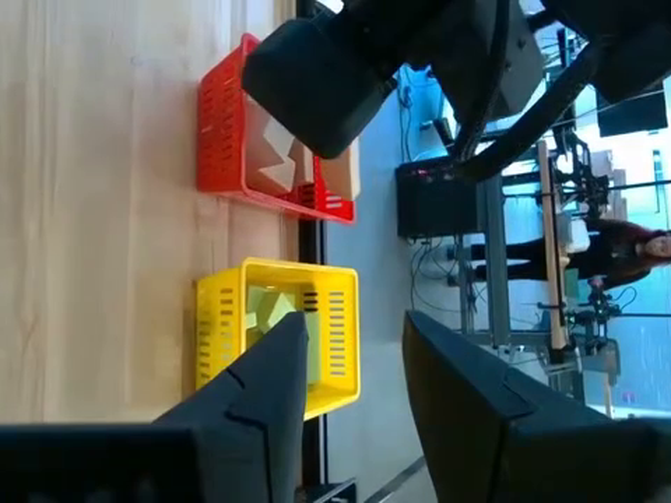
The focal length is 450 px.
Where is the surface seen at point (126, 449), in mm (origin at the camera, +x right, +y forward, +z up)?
(-16, 35, -16)

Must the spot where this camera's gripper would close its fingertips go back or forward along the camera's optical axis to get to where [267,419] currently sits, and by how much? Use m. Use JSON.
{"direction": "back", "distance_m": 0.049}

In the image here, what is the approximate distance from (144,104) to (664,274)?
378.7 cm

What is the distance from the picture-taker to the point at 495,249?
9.224 feet

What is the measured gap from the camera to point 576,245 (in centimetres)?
288.4

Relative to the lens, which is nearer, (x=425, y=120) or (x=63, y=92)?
(x=63, y=92)

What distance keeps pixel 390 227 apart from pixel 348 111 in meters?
2.52

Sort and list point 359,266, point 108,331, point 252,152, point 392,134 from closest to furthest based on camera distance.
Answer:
point 108,331, point 252,152, point 359,266, point 392,134

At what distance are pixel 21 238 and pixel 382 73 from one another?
7.74 inches

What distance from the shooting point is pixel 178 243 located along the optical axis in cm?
31.2

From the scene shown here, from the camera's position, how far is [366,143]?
2.51 metres

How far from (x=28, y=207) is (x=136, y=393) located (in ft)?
0.41

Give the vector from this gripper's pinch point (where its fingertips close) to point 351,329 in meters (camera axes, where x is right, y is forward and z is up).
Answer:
(0.009, 0.297, -0.050)

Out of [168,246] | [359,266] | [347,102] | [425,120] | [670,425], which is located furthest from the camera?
[425,120]

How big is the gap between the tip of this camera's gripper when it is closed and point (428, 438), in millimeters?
30

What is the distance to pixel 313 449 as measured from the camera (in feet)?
1.36

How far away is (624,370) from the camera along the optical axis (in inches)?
127.32

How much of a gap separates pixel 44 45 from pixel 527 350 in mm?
3108

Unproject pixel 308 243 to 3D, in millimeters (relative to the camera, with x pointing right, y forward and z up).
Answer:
(-28, 450, 8)

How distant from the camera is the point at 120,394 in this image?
0.26 m

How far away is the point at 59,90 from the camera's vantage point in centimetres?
24.6

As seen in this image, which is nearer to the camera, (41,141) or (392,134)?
(41,141)

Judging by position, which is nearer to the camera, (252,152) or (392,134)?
(252,152)

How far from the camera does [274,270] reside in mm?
326

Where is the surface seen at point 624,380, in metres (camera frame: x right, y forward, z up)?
(2.012, 3.228, -0.904)

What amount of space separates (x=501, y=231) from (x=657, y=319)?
139.9 cm

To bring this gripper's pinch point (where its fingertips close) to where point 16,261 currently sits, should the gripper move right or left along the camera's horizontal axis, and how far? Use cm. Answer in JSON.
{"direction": "left", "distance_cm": 16.7}
